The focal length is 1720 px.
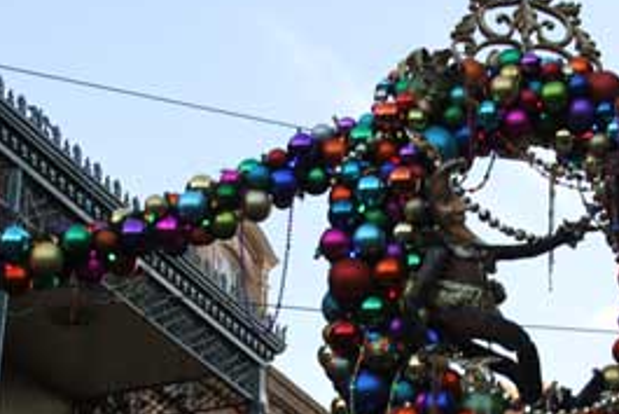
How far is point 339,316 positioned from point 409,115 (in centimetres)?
74

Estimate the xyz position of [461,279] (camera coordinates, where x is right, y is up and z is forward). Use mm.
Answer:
(497, -237, 5617)

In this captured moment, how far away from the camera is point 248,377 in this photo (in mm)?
14835

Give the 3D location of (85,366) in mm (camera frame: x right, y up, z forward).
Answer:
(-1920, -1364, 14843)

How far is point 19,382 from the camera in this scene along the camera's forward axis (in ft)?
48.7

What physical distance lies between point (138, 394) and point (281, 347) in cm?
141

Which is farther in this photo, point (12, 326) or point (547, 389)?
point (12, 326)

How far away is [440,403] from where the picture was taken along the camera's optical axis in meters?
5.35

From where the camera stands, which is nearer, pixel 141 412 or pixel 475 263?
pixel 475 263

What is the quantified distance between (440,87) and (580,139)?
1.68 feet

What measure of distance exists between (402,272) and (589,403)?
0.76 m

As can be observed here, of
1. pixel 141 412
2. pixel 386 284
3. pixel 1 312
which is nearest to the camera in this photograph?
pixel 386 284

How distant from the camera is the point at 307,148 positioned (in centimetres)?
602

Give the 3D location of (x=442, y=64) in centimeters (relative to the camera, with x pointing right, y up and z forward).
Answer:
(46, 49, 593)

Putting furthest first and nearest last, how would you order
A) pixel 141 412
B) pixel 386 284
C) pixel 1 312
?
pixel 141 412 > pixel 1 312 > pixel 386 284

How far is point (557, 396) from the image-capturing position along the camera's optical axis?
220 inches

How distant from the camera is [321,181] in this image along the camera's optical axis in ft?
19.8

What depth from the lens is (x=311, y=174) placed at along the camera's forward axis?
19.8 ft

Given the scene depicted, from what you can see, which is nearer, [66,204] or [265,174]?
[265,174]

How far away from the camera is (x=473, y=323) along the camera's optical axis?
5.55 m

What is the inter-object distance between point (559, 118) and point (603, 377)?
35.7 inches

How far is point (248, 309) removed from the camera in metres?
14.7

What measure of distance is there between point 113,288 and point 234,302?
181 centimetres
